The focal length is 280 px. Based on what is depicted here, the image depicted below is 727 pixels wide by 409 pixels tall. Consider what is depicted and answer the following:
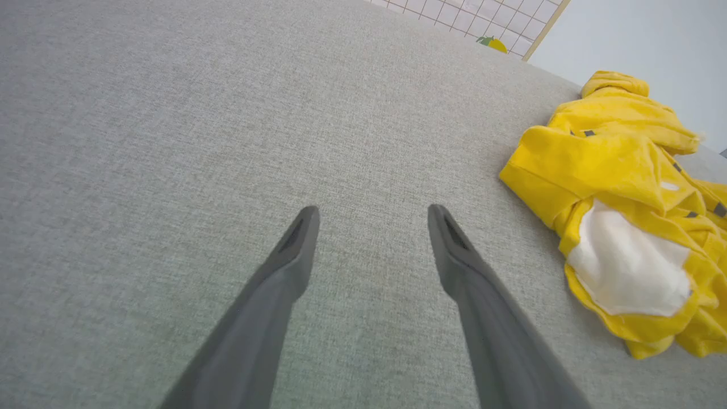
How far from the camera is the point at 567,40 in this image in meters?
0.871

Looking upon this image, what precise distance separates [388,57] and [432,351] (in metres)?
0.224

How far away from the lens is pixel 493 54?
34.1cm

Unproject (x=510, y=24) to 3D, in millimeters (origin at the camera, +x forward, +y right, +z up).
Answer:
(763, 411, 481)

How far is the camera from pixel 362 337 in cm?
11.6

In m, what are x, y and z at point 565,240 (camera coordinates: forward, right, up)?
(0.150, 0.111, -0.025)

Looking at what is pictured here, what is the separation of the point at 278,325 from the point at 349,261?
0.203 feet

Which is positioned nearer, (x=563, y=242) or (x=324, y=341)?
(x=324, y=341)

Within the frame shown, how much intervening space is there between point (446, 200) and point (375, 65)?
13.2cm

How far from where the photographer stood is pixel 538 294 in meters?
0.146

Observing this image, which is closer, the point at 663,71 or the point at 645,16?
the point at 645,16

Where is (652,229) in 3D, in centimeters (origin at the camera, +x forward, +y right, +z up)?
(14.4, 15.7, -1.9)

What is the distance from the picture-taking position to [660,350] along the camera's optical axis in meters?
0.133

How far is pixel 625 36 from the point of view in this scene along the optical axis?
83.3cm

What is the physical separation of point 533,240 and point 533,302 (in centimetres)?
3.7

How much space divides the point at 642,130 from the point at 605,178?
107mm

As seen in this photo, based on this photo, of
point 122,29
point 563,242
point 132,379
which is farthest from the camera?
point 122,29

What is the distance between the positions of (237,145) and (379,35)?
192mm

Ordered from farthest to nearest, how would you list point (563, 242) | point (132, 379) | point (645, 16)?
point (645, 16) → point (563, 242) → point (132, 379)

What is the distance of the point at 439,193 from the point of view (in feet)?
0.534

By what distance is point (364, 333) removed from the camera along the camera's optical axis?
11.6 centimetres

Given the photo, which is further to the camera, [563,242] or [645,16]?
[645,16]

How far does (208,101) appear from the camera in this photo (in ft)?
0.514
